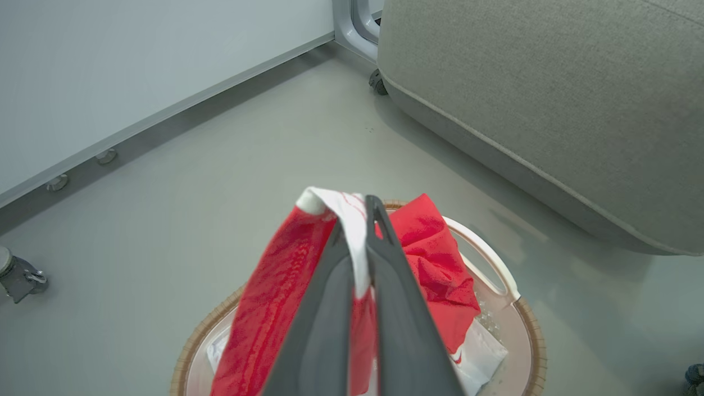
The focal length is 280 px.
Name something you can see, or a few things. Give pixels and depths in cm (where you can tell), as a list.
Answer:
- red clothing (276, 292)
- seat (557, 96): 32.4 cm
- baseboard (164, 116): 55.2 cm
- basket (523, 332): 25.2 cm

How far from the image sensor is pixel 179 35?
486mm

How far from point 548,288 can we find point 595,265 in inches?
4.00

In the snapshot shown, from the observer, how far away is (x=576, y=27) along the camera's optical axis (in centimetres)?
28.3

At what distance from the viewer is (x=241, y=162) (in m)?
0.572

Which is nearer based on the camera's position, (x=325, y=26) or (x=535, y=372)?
(x=535, y=372)

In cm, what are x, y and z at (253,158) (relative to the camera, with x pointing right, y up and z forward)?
(-20.6, 8.3, 57.7)

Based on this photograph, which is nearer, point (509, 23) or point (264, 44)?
point (509, 23)

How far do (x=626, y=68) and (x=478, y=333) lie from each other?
1.074 feet

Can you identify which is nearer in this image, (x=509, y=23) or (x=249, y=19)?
(x=509, y=23)

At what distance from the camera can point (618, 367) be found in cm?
34.7

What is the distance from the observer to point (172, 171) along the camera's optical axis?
559mm

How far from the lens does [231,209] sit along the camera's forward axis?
1.671ft

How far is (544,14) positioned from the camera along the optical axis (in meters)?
0.299

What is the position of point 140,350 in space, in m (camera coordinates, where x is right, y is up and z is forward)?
(-0.310, -0.223, 0.377)

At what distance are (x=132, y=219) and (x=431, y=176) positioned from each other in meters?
0.576

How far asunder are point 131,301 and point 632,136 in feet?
2.351

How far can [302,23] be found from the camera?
2.083 feet
